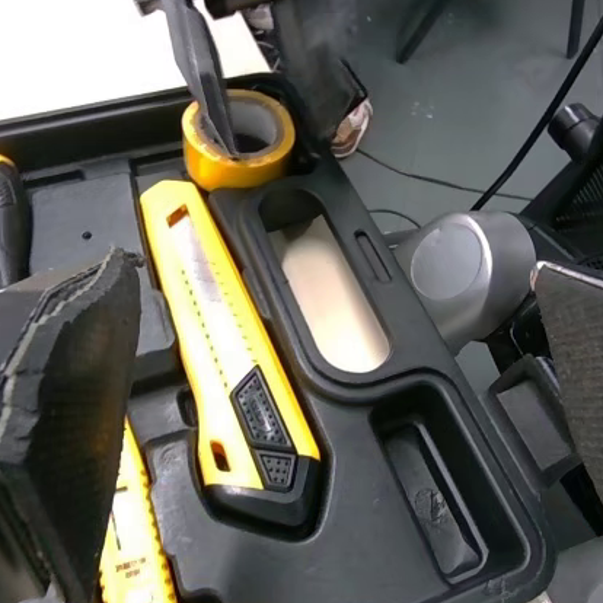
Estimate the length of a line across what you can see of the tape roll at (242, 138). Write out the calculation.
Actual span ≈ 4.6 cm
Opposite edges: (183, 143), (295, 135)
Span in pixels = √((295 - 183)² + (143 - 135)²) = 112 px
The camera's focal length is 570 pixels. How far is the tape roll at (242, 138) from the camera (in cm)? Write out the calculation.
Depth = focal length × actual span / span in pixels = 570 × 4.6 / 112 = 23.4 cm
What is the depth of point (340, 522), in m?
0.177
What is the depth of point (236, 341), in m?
0.198
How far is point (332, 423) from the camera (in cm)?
19.3
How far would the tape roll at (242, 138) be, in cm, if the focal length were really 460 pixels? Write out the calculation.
Depth = focal length × actual span / span in pixels = 460 × 4.6 / 112 = 18.9 cm
